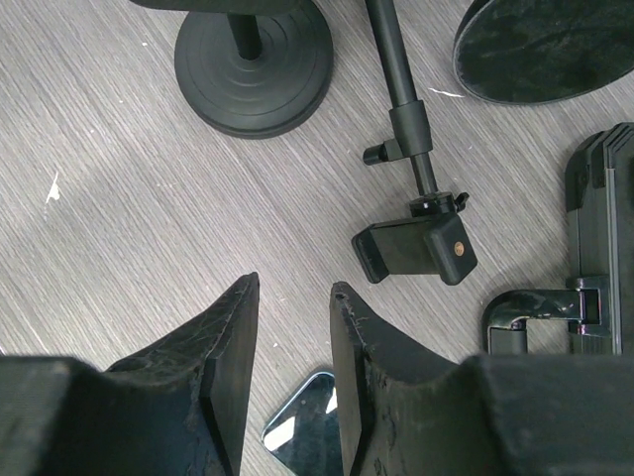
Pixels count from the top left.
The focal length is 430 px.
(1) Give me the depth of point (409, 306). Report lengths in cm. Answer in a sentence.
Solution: Relative to the camera, point (409, 306) sits at a depth of 30.4 centimeters.
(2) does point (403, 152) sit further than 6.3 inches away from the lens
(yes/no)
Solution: yes
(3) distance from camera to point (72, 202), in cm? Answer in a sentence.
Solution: In camera coordinates, point (72, 202) has a depth of 30.8 centimeters.
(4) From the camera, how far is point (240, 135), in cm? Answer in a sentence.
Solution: Measured from the camera, point (240, 135) is 30.0 centimeters away.
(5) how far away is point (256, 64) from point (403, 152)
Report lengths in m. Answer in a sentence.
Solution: Measured in 3D, the distance from point (403, 152) to point (256, 64) is 0.116 meters.
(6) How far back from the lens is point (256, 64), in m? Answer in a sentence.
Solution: Point (256, 64) sits 0.290 meters from the camera.
